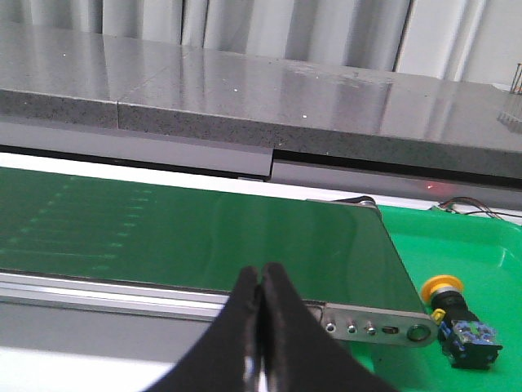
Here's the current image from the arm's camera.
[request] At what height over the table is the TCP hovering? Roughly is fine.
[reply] 179mm
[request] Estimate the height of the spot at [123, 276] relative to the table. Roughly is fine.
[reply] 69mm
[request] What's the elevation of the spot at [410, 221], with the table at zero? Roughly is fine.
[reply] 20mm
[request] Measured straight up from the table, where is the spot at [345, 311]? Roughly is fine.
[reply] 69mm
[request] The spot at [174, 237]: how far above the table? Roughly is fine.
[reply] 69mm
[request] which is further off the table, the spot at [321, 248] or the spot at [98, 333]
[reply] The spot at [321, 248]
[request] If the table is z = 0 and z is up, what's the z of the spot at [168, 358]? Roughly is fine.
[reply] 0mm
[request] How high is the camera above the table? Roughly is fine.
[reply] 258mm
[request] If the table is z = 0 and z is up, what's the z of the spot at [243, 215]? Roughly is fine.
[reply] 68mm
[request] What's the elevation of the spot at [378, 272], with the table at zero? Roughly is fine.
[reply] 69mm
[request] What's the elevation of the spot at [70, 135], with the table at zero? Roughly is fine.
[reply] 39mm
